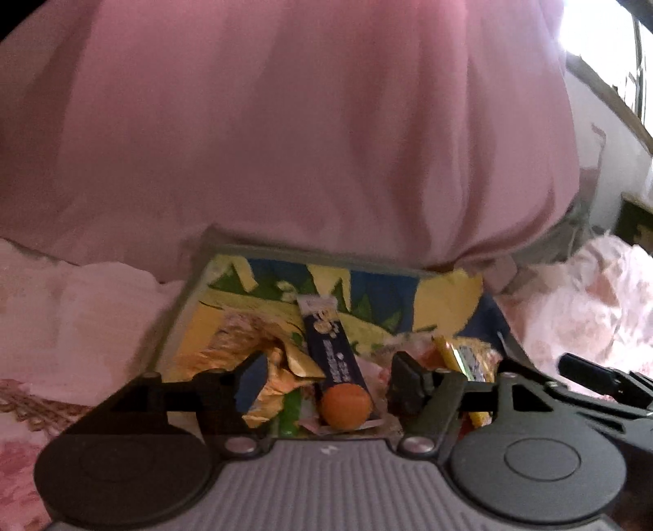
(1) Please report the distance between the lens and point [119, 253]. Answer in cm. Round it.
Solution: 32 cm
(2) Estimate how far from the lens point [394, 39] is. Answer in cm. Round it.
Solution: 30 cm
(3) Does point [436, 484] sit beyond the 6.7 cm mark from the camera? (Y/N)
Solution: N
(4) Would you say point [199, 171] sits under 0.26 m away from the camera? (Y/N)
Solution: N
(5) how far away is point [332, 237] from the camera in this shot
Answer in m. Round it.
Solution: 0.42 m
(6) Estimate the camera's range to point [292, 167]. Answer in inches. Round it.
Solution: 17 in
